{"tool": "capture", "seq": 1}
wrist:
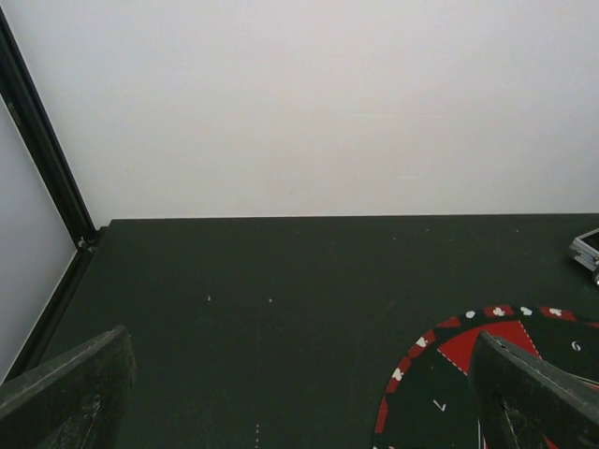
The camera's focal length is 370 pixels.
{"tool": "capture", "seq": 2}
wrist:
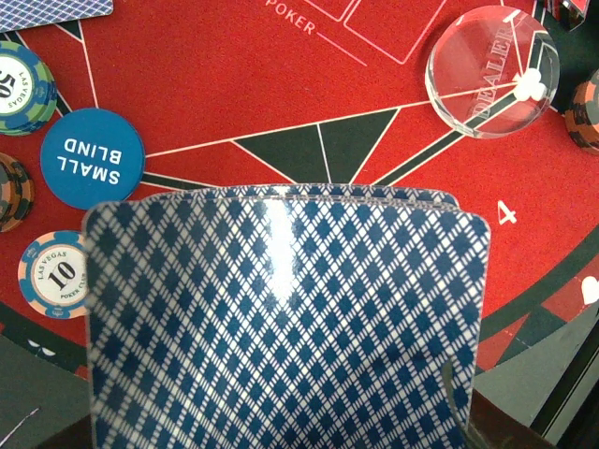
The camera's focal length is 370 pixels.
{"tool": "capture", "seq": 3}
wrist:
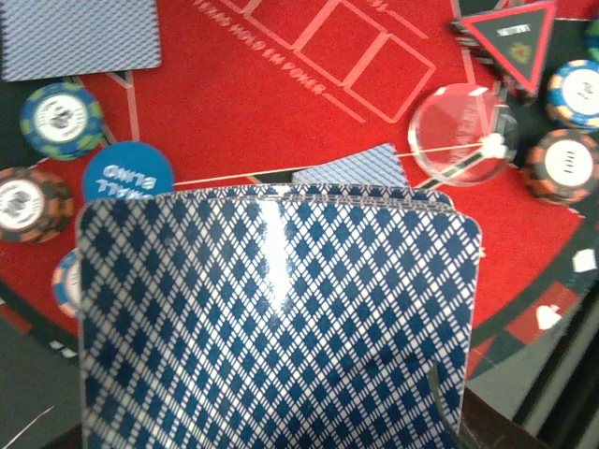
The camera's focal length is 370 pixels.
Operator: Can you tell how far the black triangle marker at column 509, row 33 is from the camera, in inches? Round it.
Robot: 9
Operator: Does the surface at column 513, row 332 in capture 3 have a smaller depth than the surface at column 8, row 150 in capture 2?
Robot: No
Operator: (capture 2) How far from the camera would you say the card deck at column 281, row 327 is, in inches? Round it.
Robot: 2
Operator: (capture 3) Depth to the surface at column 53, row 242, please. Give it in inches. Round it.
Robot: 8
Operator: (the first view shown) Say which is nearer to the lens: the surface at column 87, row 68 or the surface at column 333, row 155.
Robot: surface at column 87, row 68
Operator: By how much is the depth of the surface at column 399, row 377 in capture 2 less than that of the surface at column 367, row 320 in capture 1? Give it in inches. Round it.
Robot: 17
